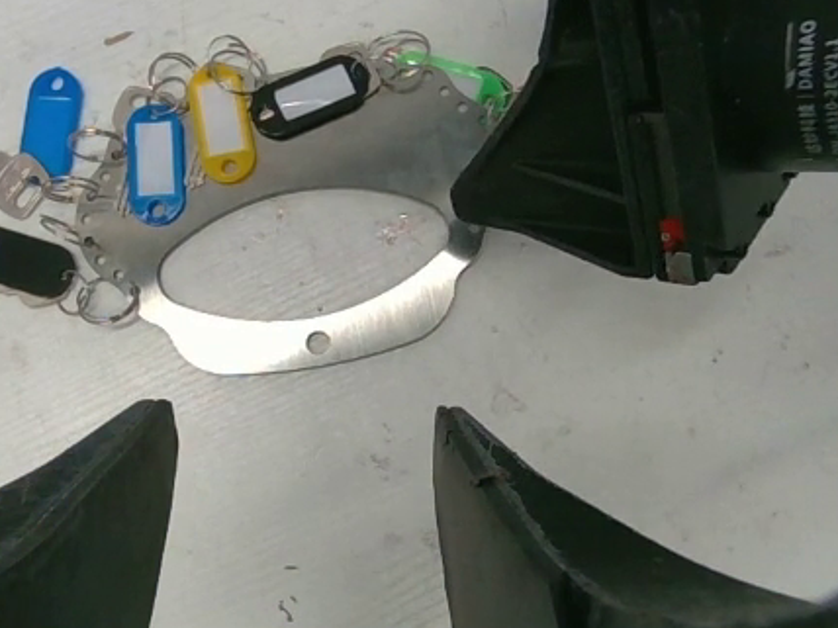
> On a slide of this picture viewed from its reverse side, which way from the bare silver key at (20, 180) is the black-tagged key at (320, 92), left or right?
left
> If this photo were mirrored top-to-bottom, would the black-tagged key at (320, 92) appear on the right or left of the bare silver key at (20, 180)?
right
